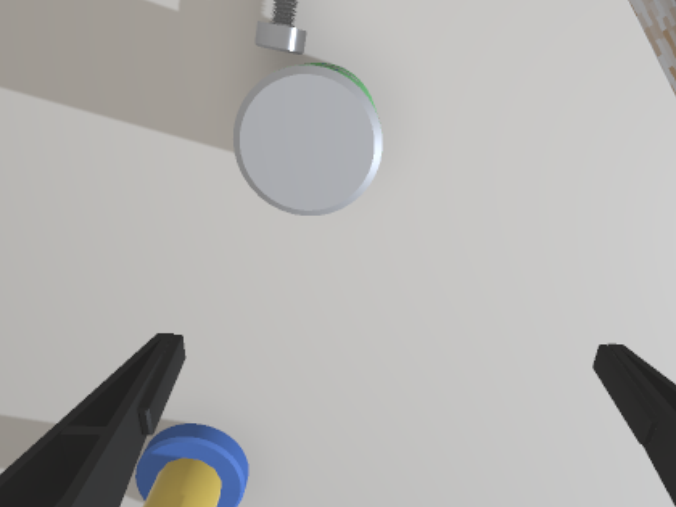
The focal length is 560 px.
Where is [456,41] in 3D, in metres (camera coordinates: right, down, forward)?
(0.076, -0.136, 0.357)

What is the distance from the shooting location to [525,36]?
0.35m

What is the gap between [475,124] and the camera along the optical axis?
37.3 centimetres

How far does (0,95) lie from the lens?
379mm

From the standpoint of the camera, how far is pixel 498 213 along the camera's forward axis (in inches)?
15.48

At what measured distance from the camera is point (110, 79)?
14.68 inches

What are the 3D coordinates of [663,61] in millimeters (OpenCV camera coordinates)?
(590, -346, 988)

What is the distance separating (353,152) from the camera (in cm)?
27.3

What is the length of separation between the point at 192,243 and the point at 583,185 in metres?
0.28

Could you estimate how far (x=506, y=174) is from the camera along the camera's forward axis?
0.38 m

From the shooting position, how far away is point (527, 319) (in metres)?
0.42

